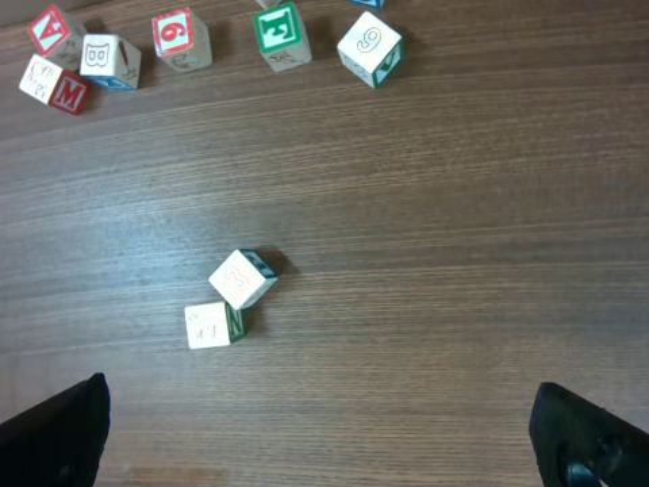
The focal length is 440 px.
point (379, 157) distance to camera: 30.8 cm
estimated depth of point (118, 265): 34.6 cm
point (379, 157) to point (43, 329) dist: 30.4 cm
range to point (525, 375): 28.7 cm
point (619, 158) to point (118, 265) dist: 36.5 cm
